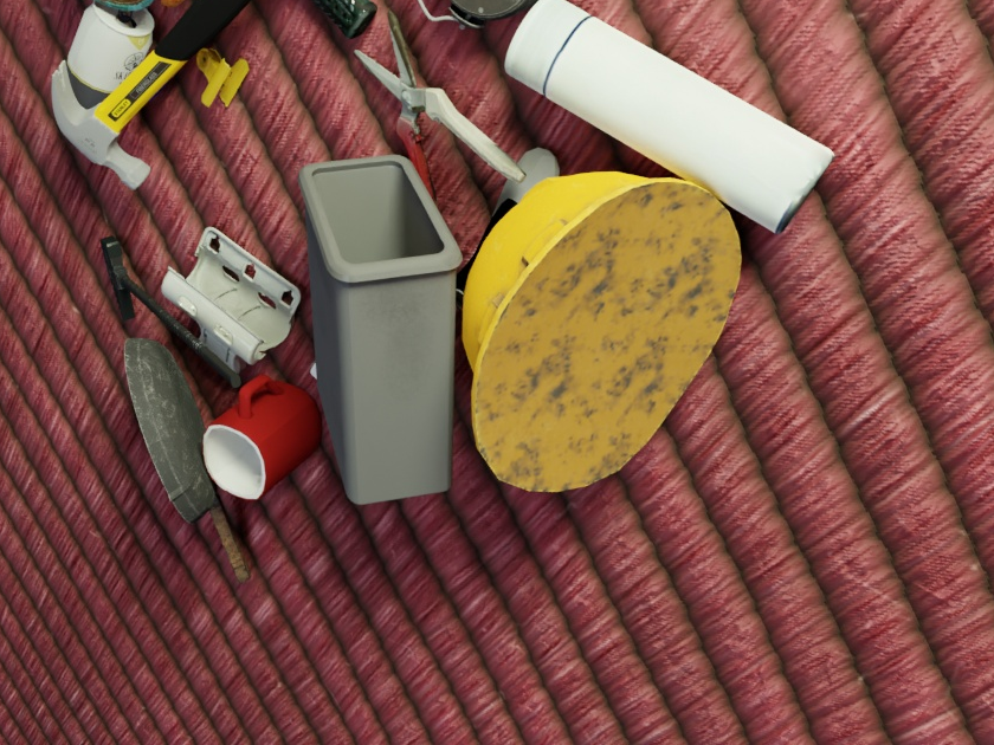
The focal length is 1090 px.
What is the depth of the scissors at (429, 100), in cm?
87.6
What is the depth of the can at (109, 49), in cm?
102.4
